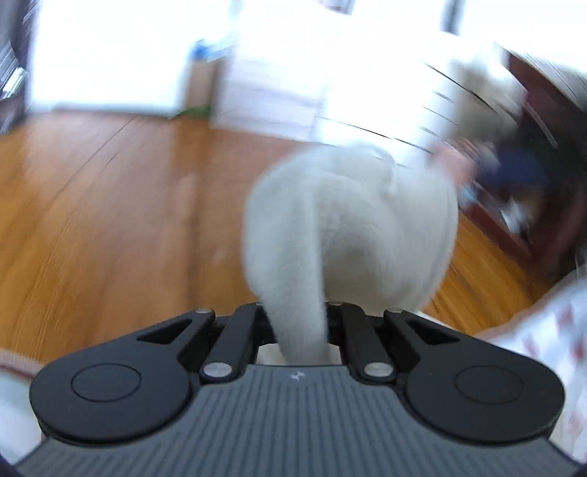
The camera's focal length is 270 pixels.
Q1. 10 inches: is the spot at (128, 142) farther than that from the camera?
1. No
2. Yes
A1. 2. Yes

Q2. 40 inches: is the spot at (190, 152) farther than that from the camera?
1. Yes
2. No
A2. 2. No

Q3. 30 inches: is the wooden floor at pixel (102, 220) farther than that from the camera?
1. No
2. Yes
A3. 1. No

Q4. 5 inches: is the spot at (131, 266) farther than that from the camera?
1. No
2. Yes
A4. 2. Yes

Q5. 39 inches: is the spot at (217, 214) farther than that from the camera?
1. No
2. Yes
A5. 1. No

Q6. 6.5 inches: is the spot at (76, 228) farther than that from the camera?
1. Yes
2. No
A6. 1. Yes

